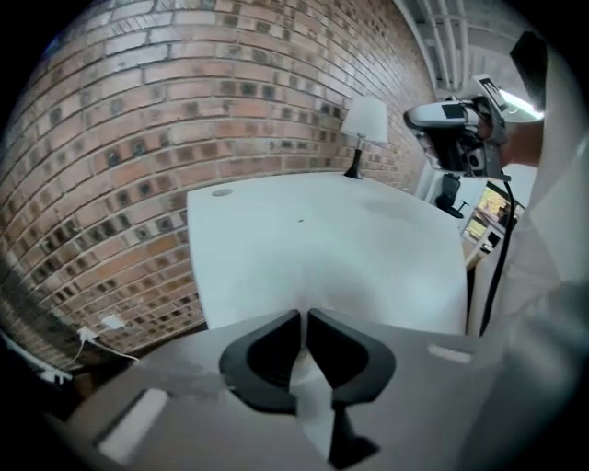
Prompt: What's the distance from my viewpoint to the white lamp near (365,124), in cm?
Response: 42.5 centimeters, roughly.

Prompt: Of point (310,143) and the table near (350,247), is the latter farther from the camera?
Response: nope

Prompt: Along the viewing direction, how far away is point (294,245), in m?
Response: About 0.187 meters.

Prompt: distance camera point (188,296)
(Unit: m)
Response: I'd estimate 0.509 meters.

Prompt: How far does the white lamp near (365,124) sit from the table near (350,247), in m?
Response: About 0.559 meters apart.

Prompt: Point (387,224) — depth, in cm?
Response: Roughly 26.2 centimeters from the viewpoint.

